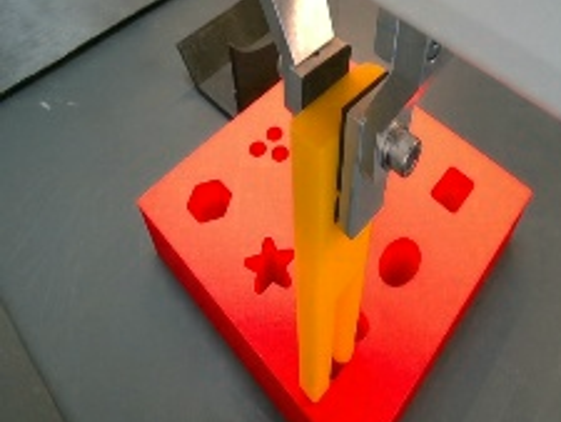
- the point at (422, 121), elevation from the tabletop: 49 millimetres
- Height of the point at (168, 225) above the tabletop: 48 millimetres
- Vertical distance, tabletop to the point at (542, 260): 0 millimetres
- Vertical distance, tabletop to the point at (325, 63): 209 millimetres
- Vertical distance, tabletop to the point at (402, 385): 48 millimetres
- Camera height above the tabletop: 281 millimetres
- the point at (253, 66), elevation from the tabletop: 50 millimetres
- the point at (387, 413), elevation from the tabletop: 48 millimetres
